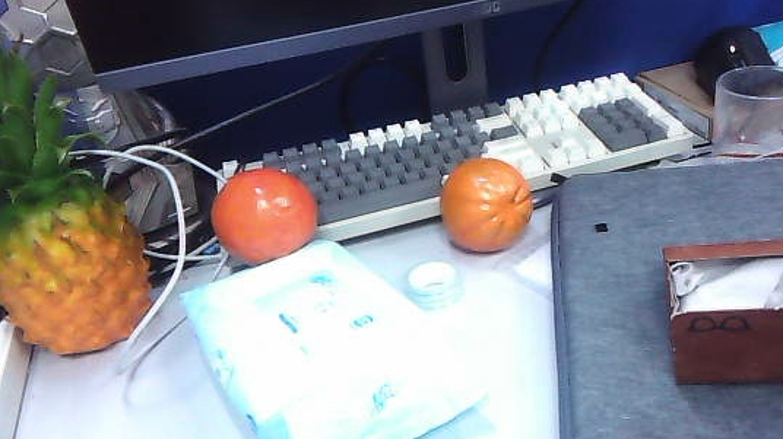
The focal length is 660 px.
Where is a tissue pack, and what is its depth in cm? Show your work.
Position in the image: (335, 358)
Edge pixels: (229, 403), (417, 305)
Span in pixels = √((417 - 229)² + (403 - 305)²) = 212 px
True span ≈ 12.7 cm
Depth = focal length × true span / span in pixels = 660 × 12.7 / 212 = 39.5 cm
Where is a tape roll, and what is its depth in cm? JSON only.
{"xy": [434, 283], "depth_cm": 49.8}
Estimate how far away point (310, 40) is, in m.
0.52
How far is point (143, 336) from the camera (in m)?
0.50
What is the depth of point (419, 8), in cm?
53.7
